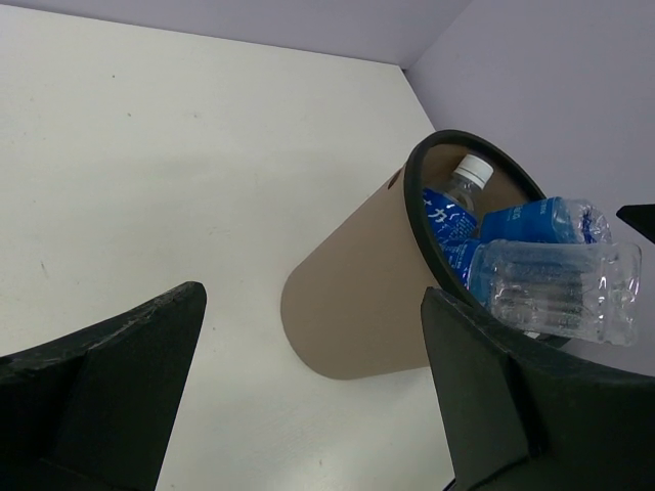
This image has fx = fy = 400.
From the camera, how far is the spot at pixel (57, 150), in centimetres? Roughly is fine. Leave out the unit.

40

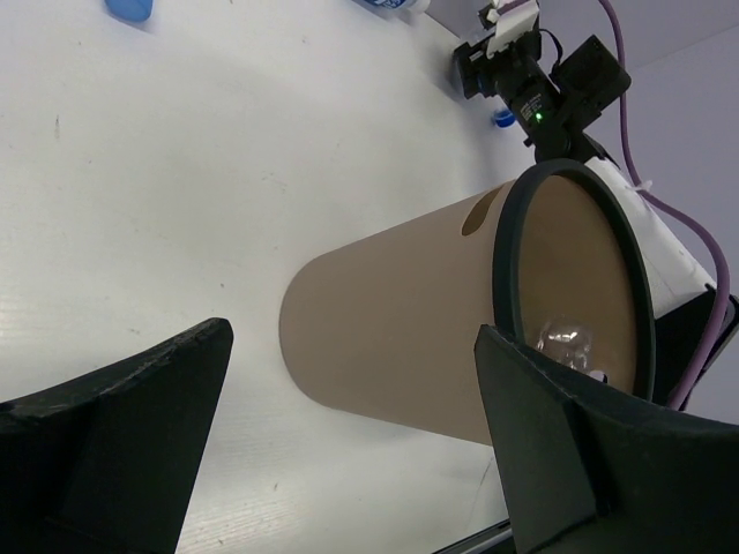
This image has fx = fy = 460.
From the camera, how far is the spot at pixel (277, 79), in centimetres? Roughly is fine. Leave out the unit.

45

